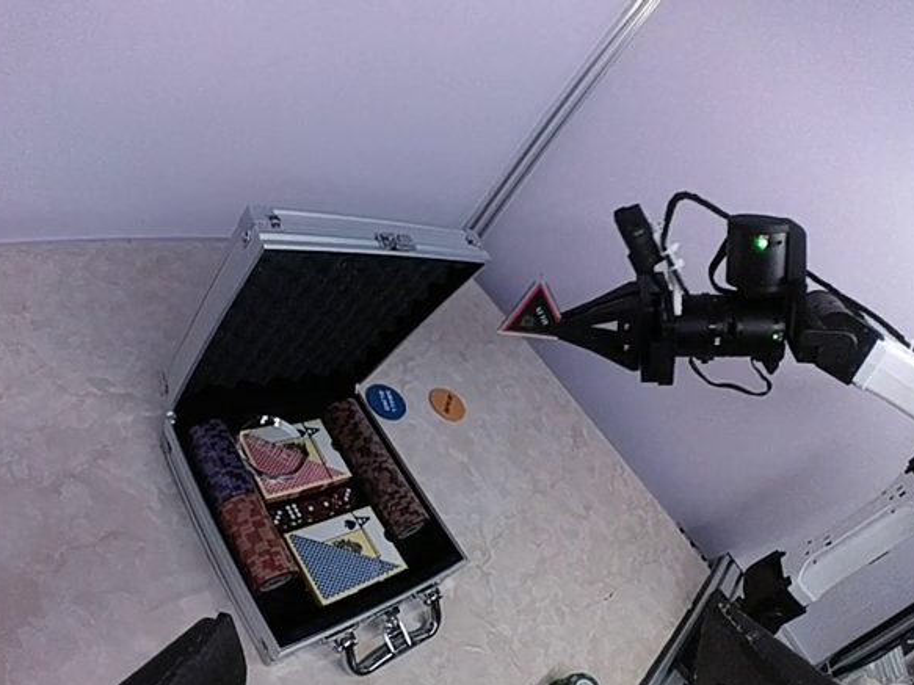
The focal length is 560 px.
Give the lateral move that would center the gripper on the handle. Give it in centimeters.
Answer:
Left: 5.0 cm.
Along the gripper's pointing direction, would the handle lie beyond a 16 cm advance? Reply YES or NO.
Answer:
YES.
